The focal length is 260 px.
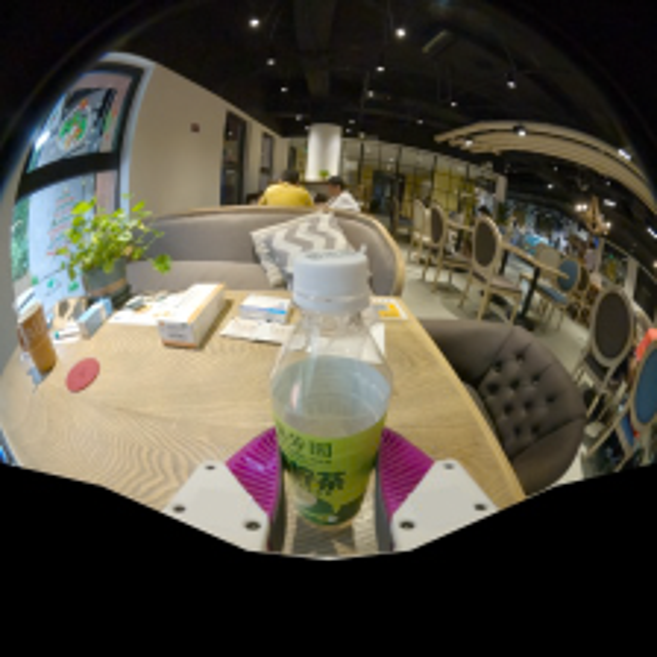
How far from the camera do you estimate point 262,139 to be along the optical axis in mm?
4019

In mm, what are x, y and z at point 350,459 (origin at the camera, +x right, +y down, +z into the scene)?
(8, 55, 97)

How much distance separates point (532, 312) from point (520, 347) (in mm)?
2676

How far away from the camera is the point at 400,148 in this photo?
4927 millimetres

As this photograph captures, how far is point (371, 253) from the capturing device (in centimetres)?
126.8

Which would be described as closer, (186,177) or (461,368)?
(461,368)

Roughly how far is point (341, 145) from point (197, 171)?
401.4 cm

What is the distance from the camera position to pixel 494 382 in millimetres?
656

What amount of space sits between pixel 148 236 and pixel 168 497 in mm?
1696

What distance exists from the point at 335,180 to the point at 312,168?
2424 millimetres

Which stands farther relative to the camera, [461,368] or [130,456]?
[461,368]

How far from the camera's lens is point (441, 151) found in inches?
177.90

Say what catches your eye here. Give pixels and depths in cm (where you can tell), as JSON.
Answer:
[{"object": "flat booklet", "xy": [256, 329], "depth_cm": 44.4}, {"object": "red coaster", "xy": [80, 373]}, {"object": "wooden table", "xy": [177, 412], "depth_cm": 26.8}, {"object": "grey armchair", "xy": [517, 376], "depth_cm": 57.8}, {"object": "potted plant", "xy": [112, 236]}, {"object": "clear plastic bottle", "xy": [329, 397]}]

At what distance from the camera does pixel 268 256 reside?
4.205 feet

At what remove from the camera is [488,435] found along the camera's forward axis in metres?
0.272

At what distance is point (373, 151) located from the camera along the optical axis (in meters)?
5.044

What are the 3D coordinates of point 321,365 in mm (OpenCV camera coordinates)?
(-3, 13, 88)
